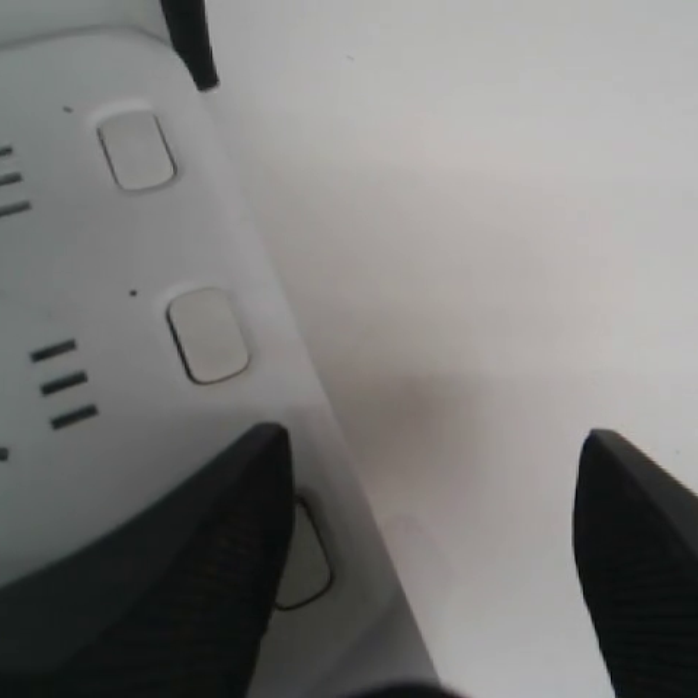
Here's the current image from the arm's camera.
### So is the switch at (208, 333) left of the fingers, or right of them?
left

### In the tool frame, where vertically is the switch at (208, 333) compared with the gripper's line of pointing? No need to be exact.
up 3 centimeters

